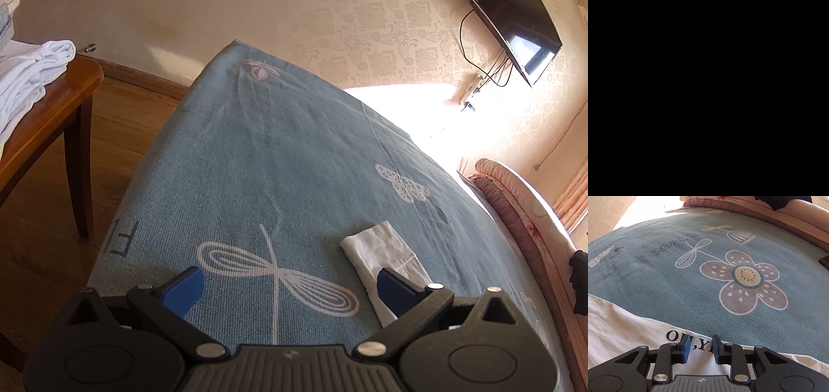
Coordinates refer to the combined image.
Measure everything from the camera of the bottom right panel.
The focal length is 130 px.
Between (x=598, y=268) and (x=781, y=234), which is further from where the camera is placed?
(x=781, y=234)

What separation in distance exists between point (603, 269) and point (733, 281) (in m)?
0.334

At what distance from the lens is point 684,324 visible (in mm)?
178

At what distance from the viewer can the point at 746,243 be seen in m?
0.348

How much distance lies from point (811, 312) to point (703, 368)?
20.7 cm

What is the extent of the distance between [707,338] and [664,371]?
0.350 ft

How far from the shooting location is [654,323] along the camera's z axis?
0.175 meters

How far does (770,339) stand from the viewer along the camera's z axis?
6.44 inches

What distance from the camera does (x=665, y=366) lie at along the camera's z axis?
0.208 ft

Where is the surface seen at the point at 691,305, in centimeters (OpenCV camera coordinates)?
(-2.4, 1.7, 20.1)

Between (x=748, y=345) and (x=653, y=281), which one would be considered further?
(x=653, y=281)

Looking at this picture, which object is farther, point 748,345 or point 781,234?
point 781,234

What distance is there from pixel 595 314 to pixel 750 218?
0.698m

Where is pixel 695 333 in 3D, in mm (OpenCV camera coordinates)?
(-16, 50, 165)

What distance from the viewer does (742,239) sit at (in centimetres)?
36.3

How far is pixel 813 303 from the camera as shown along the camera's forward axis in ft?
0.685

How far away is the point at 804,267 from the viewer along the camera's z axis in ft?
0.962
